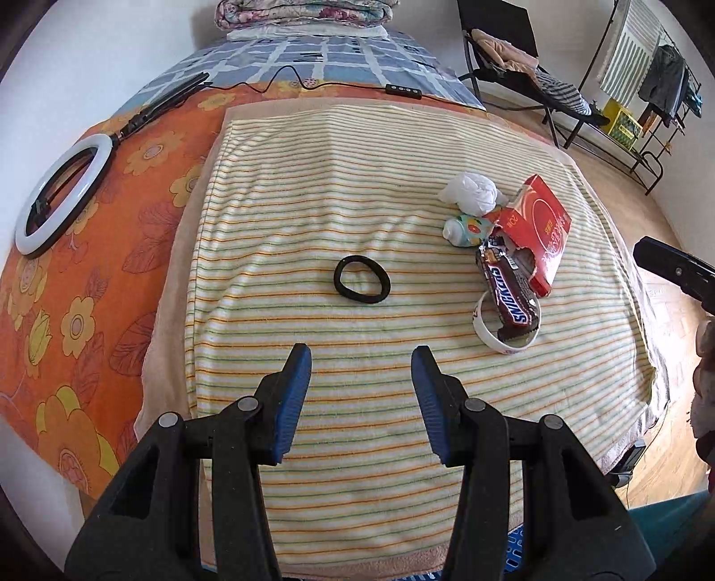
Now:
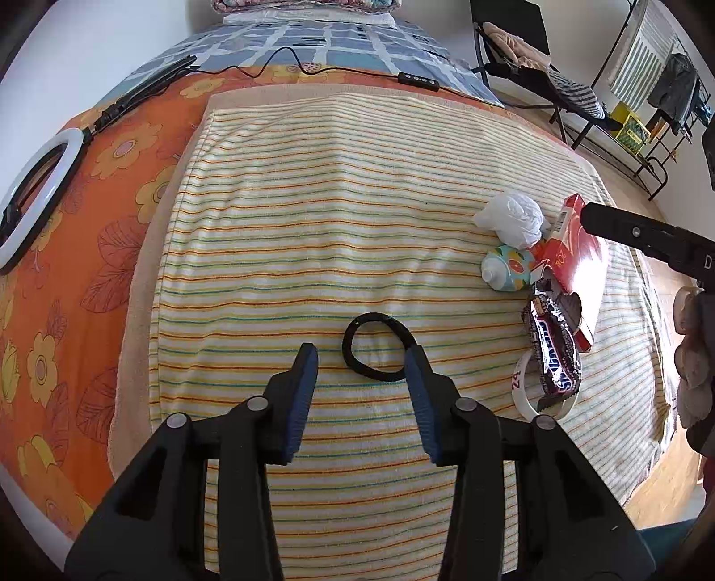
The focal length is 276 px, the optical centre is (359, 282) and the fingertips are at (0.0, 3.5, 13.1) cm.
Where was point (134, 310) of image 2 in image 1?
[174, 268]
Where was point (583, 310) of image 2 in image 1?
[537, 262]
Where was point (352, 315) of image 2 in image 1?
[341, 258]
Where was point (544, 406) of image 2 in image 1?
[504, 337]
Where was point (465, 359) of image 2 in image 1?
[430, 294]
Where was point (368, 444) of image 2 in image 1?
[352, 350]
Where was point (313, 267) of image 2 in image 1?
[313, 228]
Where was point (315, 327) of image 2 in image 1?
[314, 267]
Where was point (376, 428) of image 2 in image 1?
[359, 338]
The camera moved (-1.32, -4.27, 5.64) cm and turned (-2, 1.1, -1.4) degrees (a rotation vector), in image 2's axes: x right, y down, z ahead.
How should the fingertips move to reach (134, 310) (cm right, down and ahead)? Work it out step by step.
Match in image 1: (174, 268)
Lens distortion: too large to triangulate
Depth by eye ≈ 13.1 cm
Right of the camera ≈ -14.2 cm
Down from the camera ≈ 1.8 cm
From the fingertips = (right, down, depth) - fingertips = (-14.2, 1.8, 13.1) - (0.0, 3.5, 13.1) = (-14.2, -1.7, 0.0) cm
Between the fingers? no
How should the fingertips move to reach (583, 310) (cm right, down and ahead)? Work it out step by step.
Match in image 1: (537, 262)
Lens distortion: too large to triangulate
Depth by eye ≈ 15.7 cm
Right of the camera ≈ 16.9 cm
Down from the camera ≈ 2.1 cm
From the fingertips = (right, down, depth) - fingertips = (16.9, 2.1, 15.7) - (0.0, 3.5, 13.1) = (16.9, -1.4, 2.6) cm
Between the fingers? no
